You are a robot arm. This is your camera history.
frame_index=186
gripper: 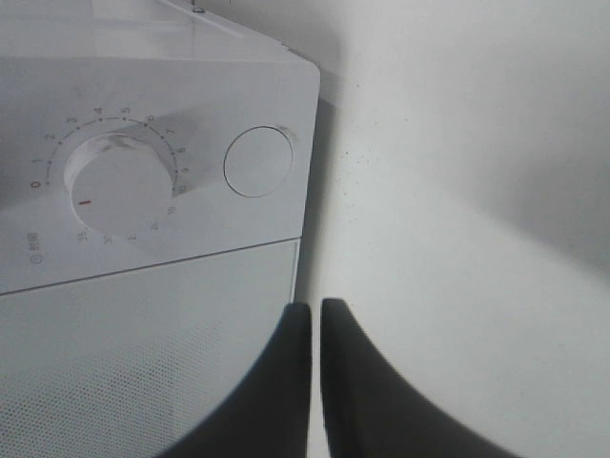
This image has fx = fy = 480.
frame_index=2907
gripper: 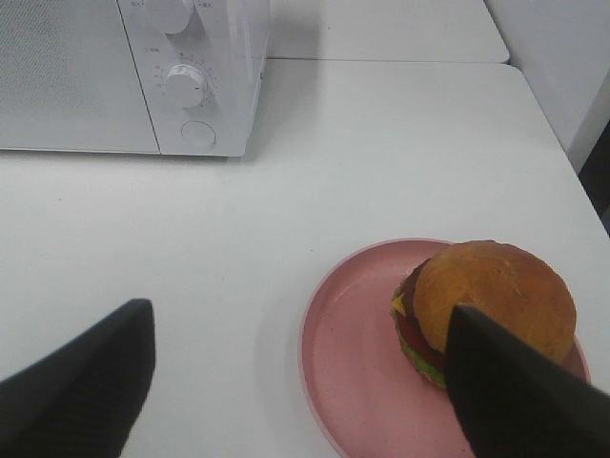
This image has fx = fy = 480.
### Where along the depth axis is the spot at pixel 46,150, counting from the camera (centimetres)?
About 51.7 centimeters.

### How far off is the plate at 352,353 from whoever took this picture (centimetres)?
Somewhere near 36.0 centimeters.

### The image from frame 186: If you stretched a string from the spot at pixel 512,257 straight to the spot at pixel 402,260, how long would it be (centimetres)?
Somewhere around 5.2 centimeters.

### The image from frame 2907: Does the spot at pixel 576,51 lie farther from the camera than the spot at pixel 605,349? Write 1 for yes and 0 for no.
1

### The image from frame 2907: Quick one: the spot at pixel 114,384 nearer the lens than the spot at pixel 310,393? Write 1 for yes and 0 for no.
1

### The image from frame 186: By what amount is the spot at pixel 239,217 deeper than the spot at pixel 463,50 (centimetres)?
The spot at pixel 239,217 sits 6.0 centimeters further back.

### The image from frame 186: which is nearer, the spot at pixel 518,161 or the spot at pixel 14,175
The nearer one is the spot at pixel 518,161.

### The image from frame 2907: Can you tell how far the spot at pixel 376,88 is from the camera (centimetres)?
I'd say 63.1 centimeters.

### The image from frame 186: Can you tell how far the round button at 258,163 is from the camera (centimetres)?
Around 21.7 centimeters.

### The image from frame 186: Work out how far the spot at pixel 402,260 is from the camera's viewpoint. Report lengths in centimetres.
19.8 centimeters.

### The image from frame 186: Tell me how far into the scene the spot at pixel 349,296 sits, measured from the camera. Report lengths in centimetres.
About 23.3 centimeters.

